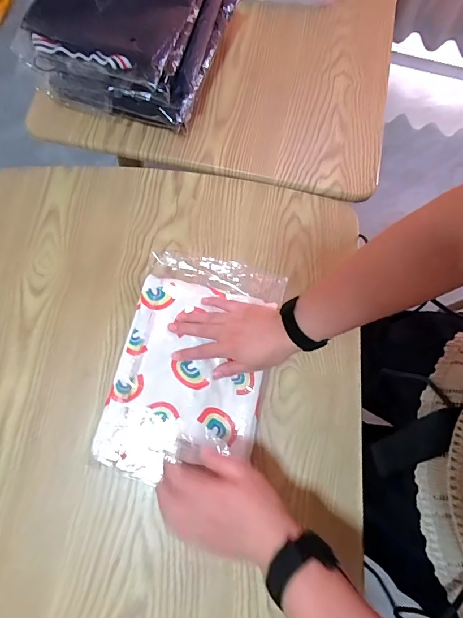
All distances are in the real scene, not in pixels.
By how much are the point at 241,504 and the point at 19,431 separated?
30.2 cm

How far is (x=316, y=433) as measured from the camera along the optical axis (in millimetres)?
519

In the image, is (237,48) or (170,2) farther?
(237,48)

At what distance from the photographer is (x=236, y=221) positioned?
56.7 cm

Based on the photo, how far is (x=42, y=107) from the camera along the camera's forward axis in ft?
1.858

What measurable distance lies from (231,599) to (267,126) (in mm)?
659

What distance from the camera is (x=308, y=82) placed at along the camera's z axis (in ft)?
2.038

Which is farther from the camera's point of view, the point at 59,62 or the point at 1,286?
the point at 1,286

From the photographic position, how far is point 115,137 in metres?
0.579

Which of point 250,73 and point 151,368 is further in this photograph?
point 250,73

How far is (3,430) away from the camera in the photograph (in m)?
0.487

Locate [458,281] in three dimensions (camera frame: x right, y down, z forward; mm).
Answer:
(198, -26, 330)

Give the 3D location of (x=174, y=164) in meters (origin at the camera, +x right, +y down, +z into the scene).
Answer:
(-0.095, -0.238, 0.589)

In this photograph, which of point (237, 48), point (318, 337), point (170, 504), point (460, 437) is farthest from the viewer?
point (237, 48)

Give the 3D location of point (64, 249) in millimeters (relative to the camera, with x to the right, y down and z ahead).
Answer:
(-249, -90, 541)

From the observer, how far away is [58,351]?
1.686 ft

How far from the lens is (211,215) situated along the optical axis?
1.868 ft

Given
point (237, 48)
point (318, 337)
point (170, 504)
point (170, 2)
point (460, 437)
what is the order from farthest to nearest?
1. point (237, 48)
2. point (170, 2)
3. point (318, 337)
4. point (170, 504)
5. point (460, 437)

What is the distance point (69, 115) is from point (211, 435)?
0.541 m

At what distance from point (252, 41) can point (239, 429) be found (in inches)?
25.11

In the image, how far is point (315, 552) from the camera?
0.406 m

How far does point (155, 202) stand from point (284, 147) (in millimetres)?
232

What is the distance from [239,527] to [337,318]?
22.0 cm
